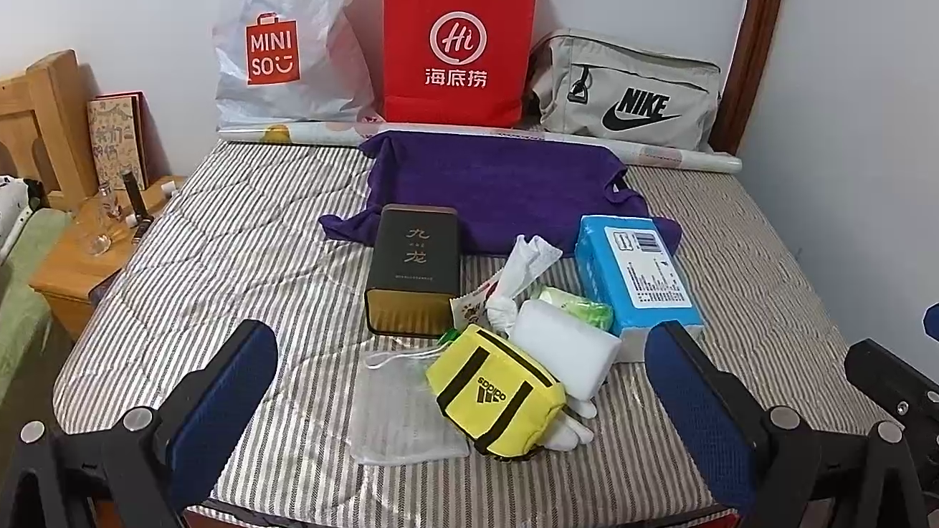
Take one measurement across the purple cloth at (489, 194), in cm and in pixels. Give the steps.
True size ~ 35.0 cm
Opposite edges: (369, 188), (646, 203)
Size in the image = sqrt((646 - 369)**2 + (203 - 188)**2) = 277 px
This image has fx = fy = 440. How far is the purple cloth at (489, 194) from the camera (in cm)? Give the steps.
Distance = focal length * true size / size in the image = 440 * 35.0 / 277 = 55.6 cm
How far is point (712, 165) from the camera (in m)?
0.697
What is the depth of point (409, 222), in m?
0.428
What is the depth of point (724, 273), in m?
0.493
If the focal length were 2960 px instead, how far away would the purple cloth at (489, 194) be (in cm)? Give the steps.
Distance = focal length * true size / size in the image = 2960 * 35.0 / 277 = 374.0 cm
